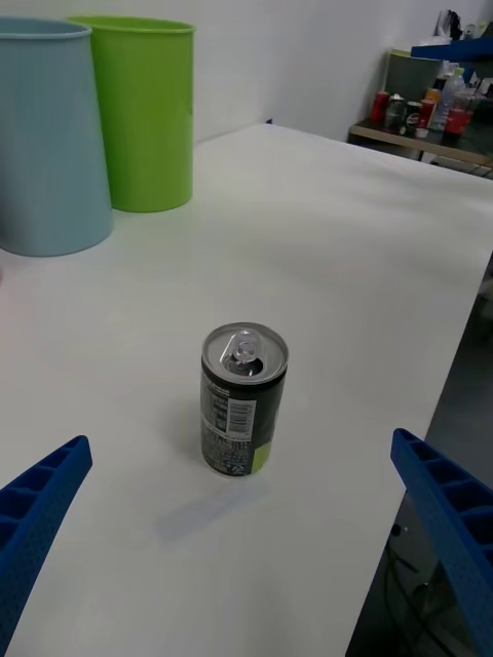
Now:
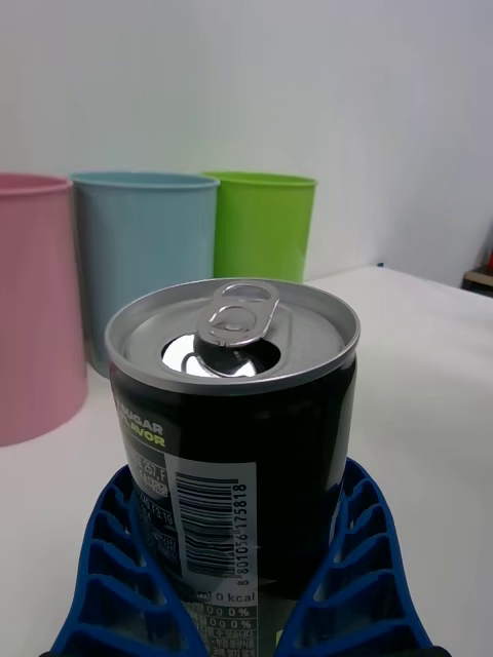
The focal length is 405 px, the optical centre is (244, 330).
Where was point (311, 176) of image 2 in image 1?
[189, 21]
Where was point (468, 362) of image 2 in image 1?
[344, 206]
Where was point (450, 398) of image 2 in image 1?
[327, 236]
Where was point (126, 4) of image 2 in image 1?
out of view
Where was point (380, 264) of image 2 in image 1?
[269, 121]
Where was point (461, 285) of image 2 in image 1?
[347, 140]
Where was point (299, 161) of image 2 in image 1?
[173, 1]
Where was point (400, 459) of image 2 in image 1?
[287, 285]
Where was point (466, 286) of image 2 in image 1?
[352, 141]
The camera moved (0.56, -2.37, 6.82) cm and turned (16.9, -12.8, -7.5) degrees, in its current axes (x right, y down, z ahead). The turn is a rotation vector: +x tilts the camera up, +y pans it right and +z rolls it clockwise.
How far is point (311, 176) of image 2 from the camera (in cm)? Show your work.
Same point in image 1: (189, 21)
Lens distortion: small
Without the rotation = (189, 21) rotated by (-16.9, 12.8, 7.5) degrees = (309, 180)
Disparity in y = 180 − 176 = 4 px, too small to triangulate
Estimated depth ≈ 75.0 cm
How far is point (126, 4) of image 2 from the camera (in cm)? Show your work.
Same point in image 1: out of view, so can't triangulate
Estimated depth ≈ 45.3 cm
